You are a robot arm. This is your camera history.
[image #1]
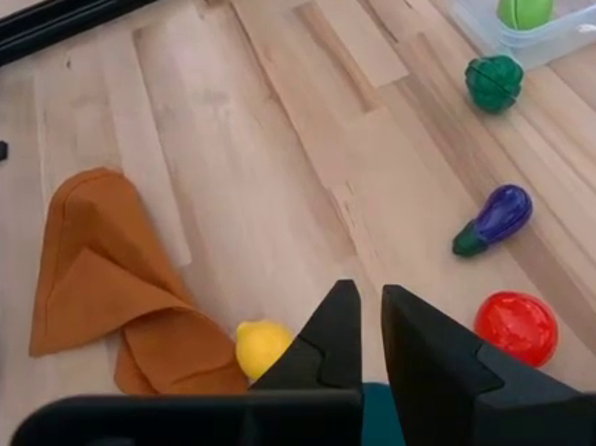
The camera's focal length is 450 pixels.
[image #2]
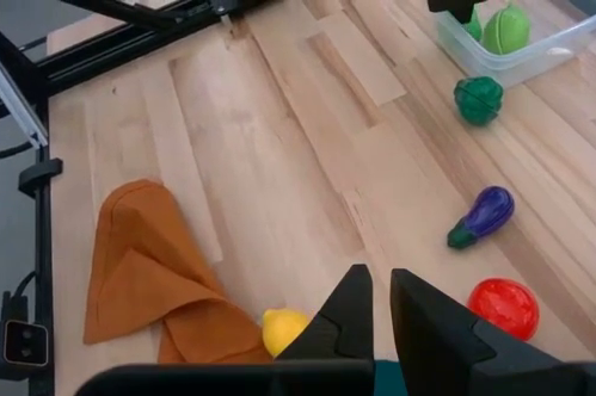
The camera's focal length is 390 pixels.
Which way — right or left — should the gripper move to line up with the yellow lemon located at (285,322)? Left
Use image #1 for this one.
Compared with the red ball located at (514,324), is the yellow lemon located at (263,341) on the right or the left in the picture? Left
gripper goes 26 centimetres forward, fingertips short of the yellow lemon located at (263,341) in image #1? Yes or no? No
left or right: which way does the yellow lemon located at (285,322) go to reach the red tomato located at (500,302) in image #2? Right
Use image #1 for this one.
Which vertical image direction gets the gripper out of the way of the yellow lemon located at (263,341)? Up
